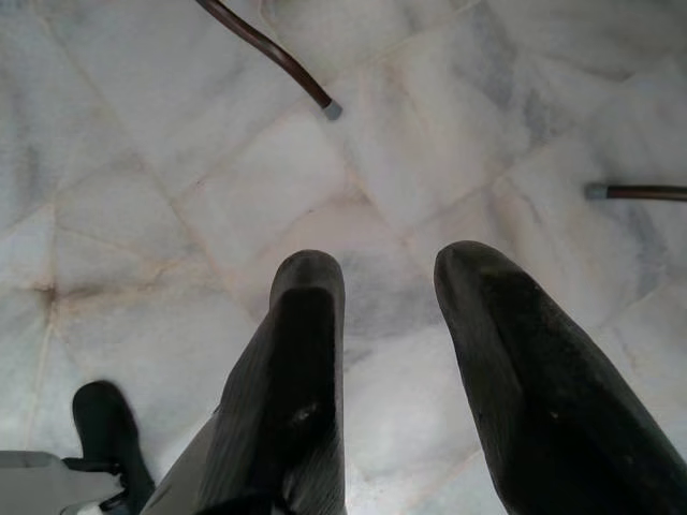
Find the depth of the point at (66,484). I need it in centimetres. approximately 48.4cm
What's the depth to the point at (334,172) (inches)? approximately 26.8in
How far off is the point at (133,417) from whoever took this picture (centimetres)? approximately 60.8cm
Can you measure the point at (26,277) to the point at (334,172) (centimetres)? approximately 47.6cm
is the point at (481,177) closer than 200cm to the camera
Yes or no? yes
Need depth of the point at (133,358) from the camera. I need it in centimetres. approximately 61.9cm
